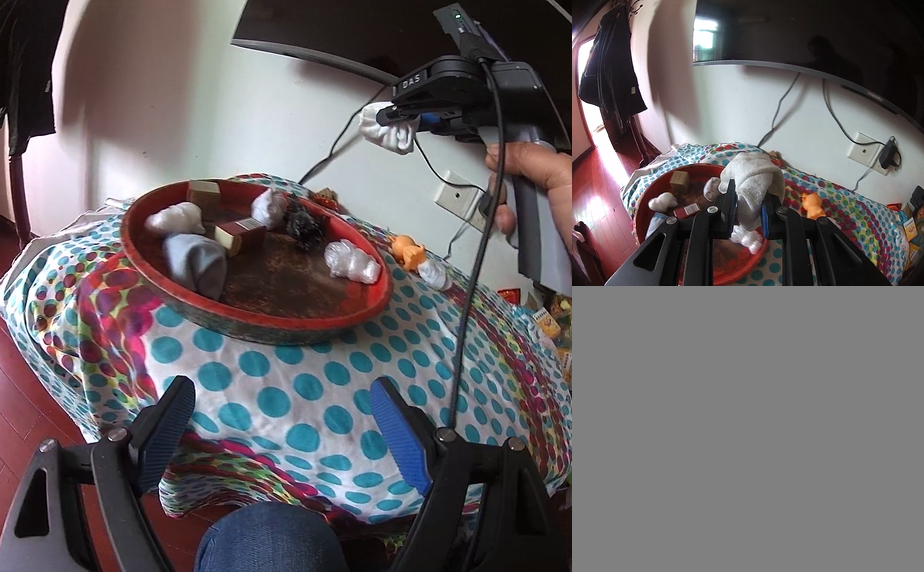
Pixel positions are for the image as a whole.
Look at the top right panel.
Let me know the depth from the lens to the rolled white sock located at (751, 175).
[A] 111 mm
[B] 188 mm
[A] 111 mm

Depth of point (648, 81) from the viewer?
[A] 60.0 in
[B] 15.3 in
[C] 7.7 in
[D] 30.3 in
[D] 30.3 in

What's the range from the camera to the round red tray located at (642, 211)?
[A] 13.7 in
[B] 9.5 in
[B] 9.5 in

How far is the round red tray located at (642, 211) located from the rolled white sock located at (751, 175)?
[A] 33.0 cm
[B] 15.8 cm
[A] 33.0 cm

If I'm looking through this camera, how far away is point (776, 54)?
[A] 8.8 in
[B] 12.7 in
[A] 8.8 in

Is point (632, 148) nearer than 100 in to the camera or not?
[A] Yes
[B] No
[A] Yes

